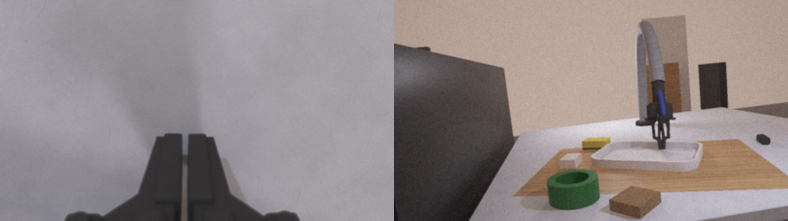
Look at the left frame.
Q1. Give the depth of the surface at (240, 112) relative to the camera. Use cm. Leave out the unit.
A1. 10.1

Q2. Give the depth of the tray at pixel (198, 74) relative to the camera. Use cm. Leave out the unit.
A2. 9.7

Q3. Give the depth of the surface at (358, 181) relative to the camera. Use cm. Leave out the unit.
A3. 11.0

